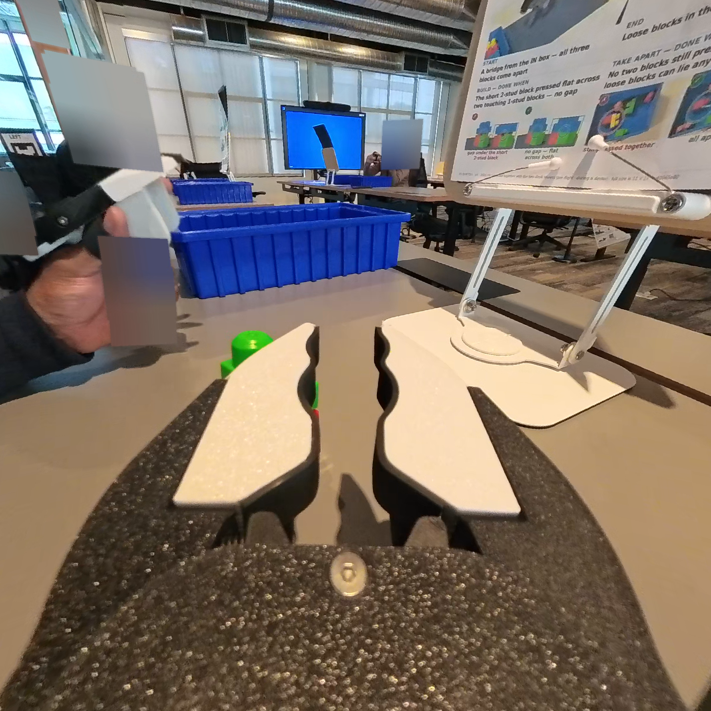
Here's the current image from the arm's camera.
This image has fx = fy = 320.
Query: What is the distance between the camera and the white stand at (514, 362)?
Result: about 33.0 cm
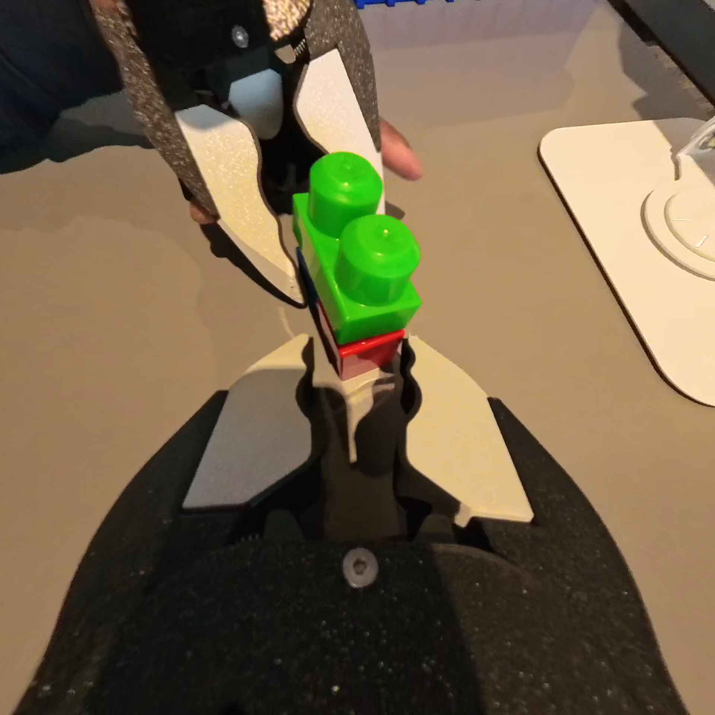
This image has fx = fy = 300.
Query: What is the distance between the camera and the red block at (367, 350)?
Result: about 12.9 cm
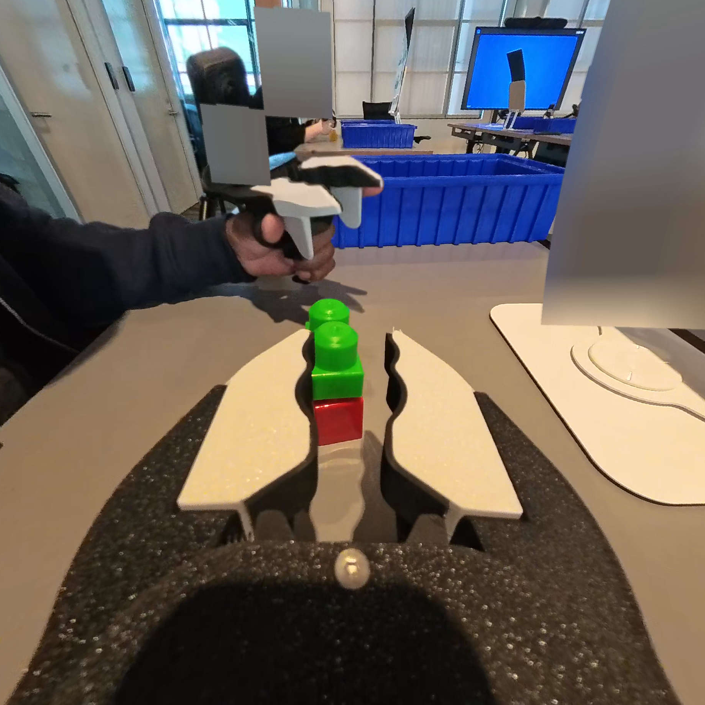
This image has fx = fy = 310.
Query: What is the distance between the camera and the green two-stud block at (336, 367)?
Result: about 17.3 cm
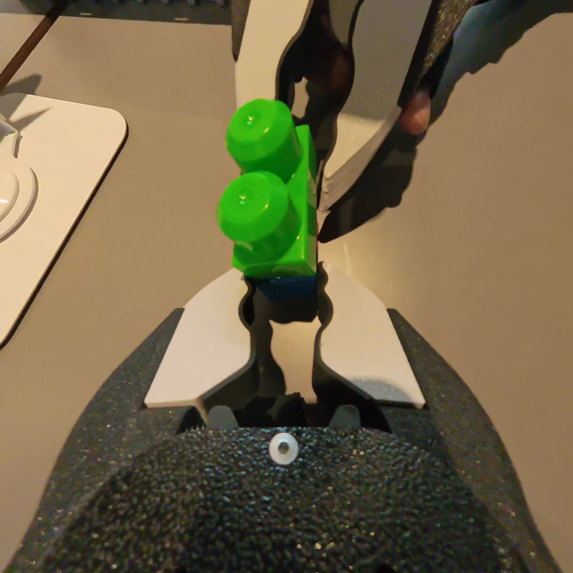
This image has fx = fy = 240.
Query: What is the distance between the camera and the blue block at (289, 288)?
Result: about 12.5 cm
